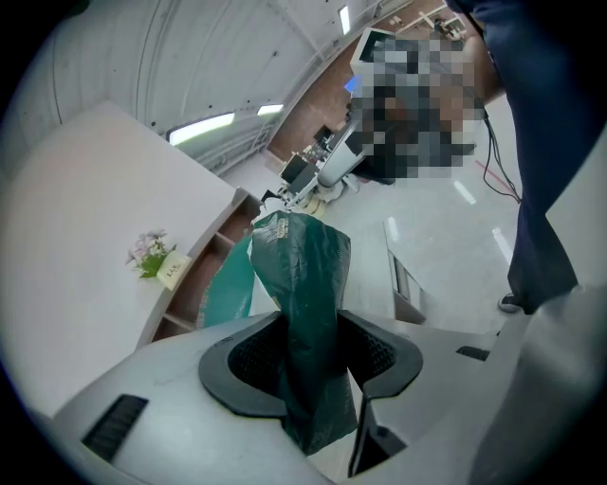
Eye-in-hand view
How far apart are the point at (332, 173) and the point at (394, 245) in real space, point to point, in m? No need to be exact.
1.54 metres
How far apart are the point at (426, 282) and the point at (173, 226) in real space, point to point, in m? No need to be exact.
1.60 metres
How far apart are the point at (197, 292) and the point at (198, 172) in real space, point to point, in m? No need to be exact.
0.61 metres
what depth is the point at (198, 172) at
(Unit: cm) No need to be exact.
63 centimetres
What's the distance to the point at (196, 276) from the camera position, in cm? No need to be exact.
48 centimetres
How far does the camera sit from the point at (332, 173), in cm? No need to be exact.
15 centimetres
